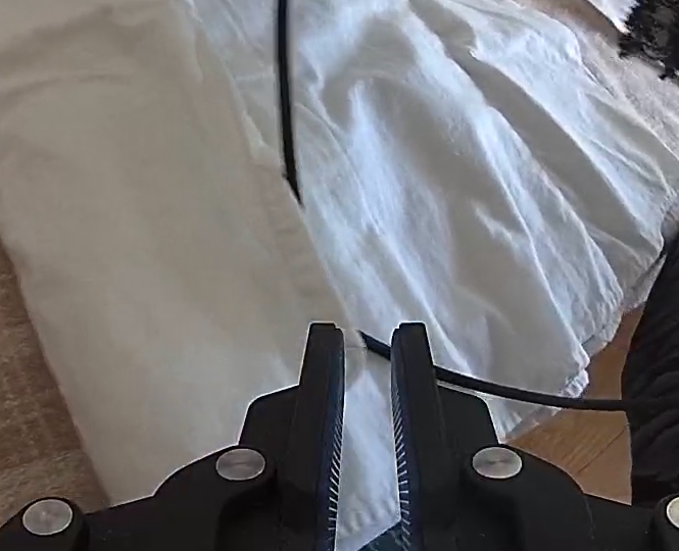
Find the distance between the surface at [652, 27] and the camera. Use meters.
roughly 0.203 m
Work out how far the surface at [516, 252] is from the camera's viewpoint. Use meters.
roughly 0.232 m
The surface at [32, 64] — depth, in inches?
roughly 7.9 in
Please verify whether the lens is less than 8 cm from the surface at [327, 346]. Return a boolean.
false
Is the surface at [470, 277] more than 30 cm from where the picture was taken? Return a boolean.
false
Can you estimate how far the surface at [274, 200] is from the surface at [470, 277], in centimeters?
roughly 7.7 cm
